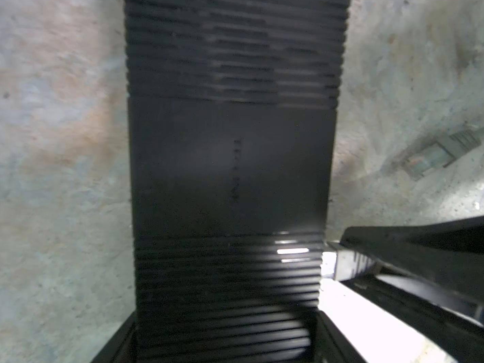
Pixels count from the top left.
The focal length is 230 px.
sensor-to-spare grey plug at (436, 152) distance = 12.2 centimeters
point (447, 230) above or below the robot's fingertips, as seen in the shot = Above
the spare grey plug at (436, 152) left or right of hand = Right
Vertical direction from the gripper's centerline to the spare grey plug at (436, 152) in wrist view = Up
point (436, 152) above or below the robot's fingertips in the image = Above
